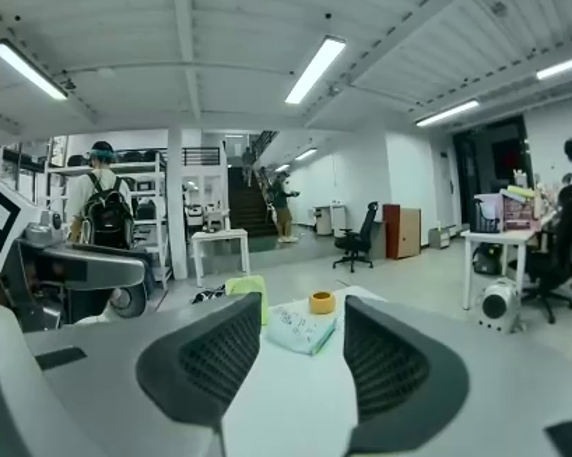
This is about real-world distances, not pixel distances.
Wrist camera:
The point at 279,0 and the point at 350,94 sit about 2.08 m from each other.
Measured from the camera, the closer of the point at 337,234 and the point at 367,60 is the point at 367,60.
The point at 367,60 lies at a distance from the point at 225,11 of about 1.66 m.
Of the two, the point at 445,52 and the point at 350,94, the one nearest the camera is the point at 445,52.
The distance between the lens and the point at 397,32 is 1.42 m.
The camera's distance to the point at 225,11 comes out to 1.28 m.
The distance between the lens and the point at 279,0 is 1.19 m.
